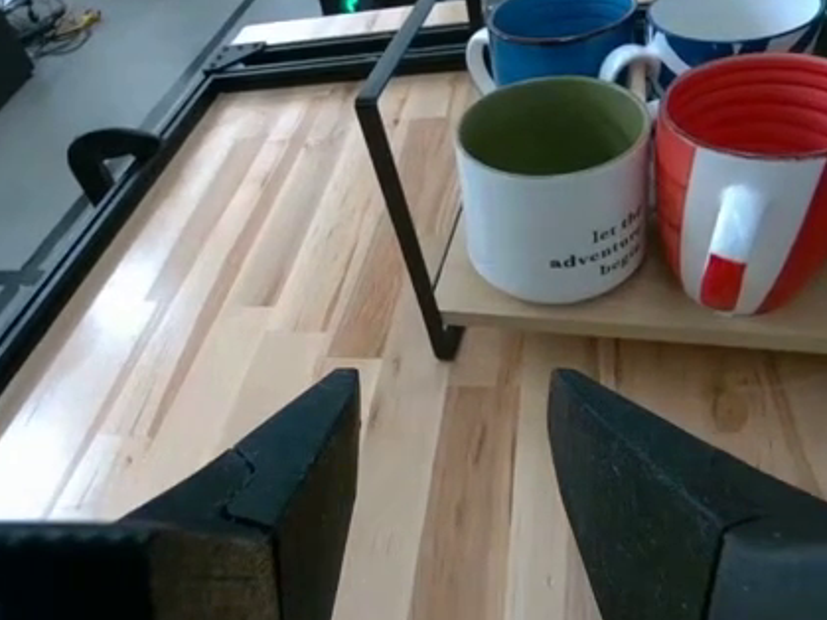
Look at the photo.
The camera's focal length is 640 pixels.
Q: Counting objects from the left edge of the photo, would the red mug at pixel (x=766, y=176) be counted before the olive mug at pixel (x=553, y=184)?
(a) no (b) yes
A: a
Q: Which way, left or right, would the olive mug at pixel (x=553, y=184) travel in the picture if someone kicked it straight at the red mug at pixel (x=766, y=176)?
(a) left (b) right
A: b
